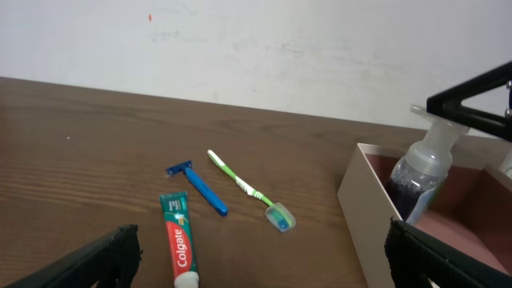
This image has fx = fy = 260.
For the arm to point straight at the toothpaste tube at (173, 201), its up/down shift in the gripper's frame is 13.1 cm down.
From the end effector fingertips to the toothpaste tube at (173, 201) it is 24.9 cm.
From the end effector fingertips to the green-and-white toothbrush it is 23.1 cm.
